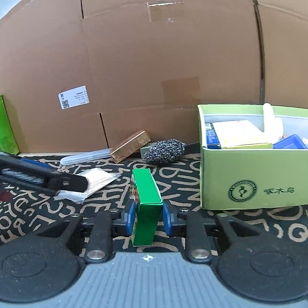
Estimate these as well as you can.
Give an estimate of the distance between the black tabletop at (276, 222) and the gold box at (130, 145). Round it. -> Looks like 28 cm.
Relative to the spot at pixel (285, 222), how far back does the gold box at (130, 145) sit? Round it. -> Roughly 18 cm.
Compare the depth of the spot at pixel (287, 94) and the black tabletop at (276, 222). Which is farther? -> The spot at pixel (287, 94), by depth.
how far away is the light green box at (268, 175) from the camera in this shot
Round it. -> Depth: 16 cm.
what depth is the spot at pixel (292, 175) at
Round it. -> 15 cm or so.
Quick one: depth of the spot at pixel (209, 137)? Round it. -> I'd estimate 23 cm.
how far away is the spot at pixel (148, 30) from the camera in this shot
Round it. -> About 26 cm from the camera.
